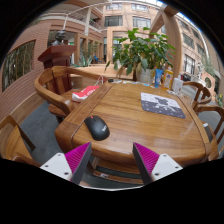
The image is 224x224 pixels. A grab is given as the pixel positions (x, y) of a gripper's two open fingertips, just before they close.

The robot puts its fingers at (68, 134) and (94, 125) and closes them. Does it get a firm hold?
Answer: No

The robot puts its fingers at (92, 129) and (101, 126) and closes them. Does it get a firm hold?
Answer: No

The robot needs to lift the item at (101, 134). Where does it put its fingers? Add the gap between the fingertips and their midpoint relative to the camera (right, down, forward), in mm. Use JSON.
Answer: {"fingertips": [[85, 131], [107, 123]], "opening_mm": 77, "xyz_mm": [-48, 48, 269]}

